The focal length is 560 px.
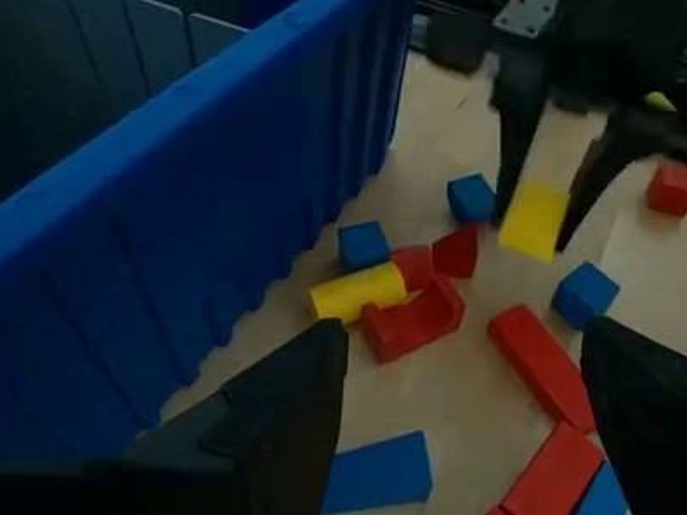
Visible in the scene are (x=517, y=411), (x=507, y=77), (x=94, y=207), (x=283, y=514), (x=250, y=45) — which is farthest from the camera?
(x=517, y=411)

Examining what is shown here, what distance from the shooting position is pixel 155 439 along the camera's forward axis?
0.065 m

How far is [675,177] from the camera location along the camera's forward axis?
420 millimetres

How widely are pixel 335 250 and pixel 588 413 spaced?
208 millimetres

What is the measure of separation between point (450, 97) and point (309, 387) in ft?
1.646

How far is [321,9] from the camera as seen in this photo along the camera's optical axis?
252mm

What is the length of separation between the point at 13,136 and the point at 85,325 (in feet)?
0.778

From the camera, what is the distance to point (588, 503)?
0.274m

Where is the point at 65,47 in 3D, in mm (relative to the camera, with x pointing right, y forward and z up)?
(-148, 319, 113)

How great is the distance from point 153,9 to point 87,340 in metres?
0.151

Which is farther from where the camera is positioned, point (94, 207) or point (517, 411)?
point (517, 411)

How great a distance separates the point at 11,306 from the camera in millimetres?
198

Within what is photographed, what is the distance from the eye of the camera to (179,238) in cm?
26.5

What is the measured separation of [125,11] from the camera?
27.6 centimetres

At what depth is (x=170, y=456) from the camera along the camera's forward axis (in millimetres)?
61

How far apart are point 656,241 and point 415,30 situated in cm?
33.7

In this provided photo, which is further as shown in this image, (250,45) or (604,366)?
(250,45)

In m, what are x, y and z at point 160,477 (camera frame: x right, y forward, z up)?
(-0.014, 0.045, -0.017)

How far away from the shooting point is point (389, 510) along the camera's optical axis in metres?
0.306

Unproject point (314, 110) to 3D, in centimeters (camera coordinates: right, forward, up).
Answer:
(-1.5, 31.5, 8.2)

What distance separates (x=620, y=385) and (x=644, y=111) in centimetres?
22.9

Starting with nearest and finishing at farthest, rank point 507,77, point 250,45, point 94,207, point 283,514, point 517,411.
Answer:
point 283,514 → point 94,207 → point 250,45 → point 507,77 → point 517,411
